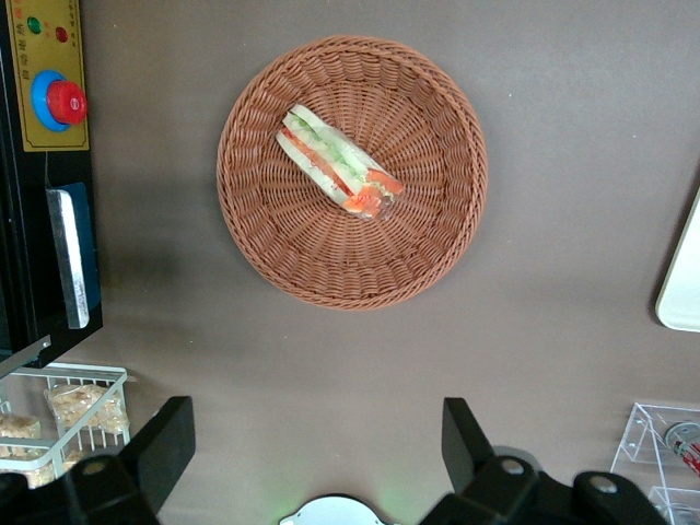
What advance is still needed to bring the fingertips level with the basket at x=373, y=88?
0.338 m.
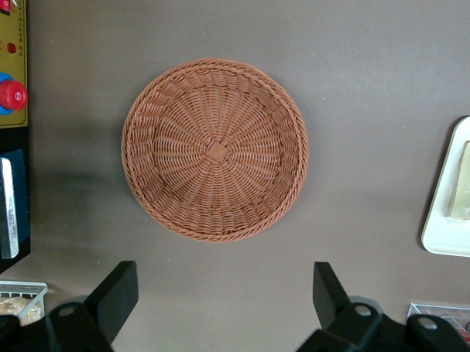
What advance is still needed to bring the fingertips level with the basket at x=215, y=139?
0.354 m.
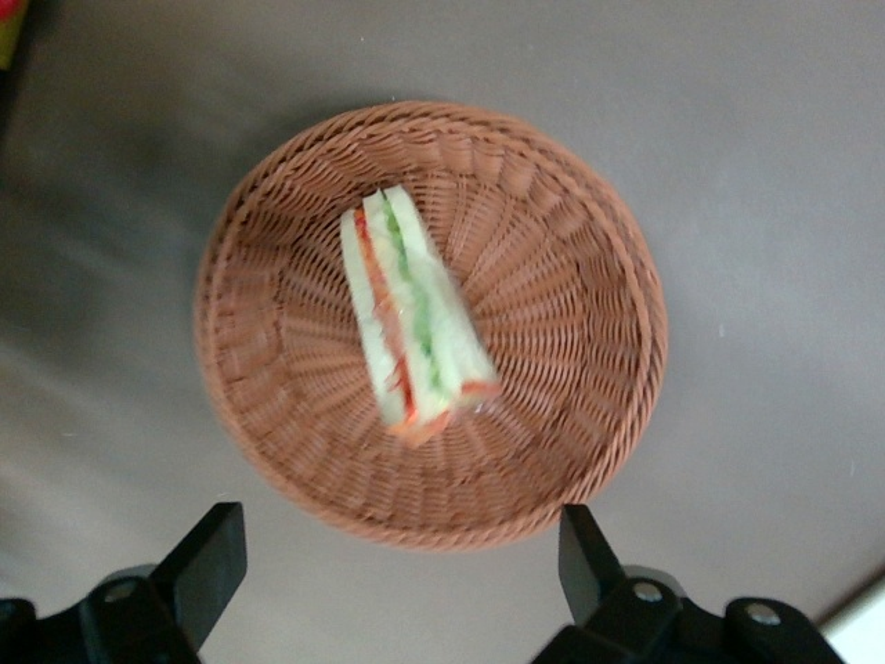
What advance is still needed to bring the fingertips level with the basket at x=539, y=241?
0.195 m.
